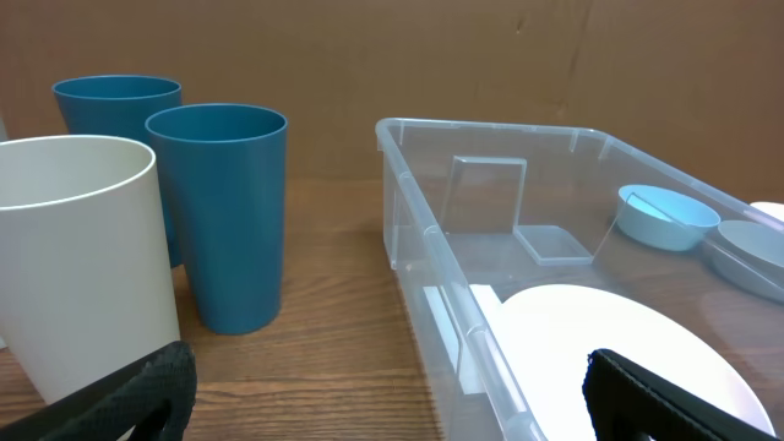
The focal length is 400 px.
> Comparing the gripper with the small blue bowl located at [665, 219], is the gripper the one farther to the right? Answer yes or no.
No.
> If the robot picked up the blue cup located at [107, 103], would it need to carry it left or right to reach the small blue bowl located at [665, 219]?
Right.
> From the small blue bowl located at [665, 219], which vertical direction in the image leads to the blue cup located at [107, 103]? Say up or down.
Up.
